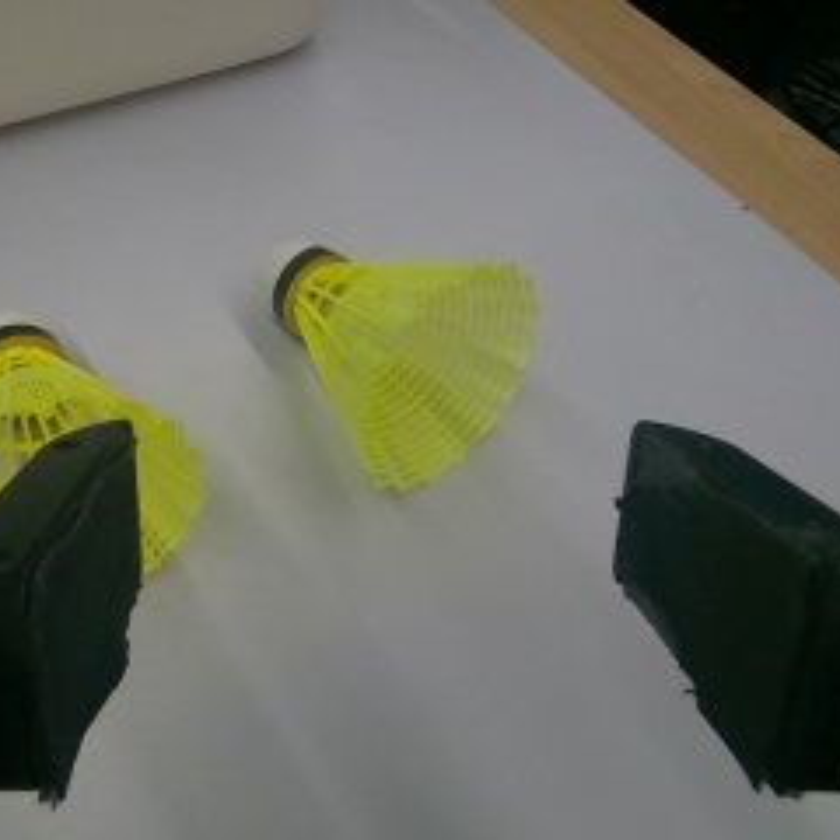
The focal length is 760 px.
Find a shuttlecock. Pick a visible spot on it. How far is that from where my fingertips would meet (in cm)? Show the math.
Where the fingertips would meet: at (373, 463), depth ≈ 11.2 cm
Shuttlecock: at (432, 341), depth ≈ 21.7 cm
Ahead = object depth - fingertip depth = 21.7 - 11.2 = 10.5 cm
Right of the fingertips ≈ 2.5 cm
Down from the fingertips ≈ -2.9 cm
Total distance = √(ahead² + right² + down²) = √(10.5² + 2.5² + (-2.9)²) = 11.2 cm
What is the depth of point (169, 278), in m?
0.25
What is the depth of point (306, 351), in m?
0.24
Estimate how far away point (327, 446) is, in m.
0.22
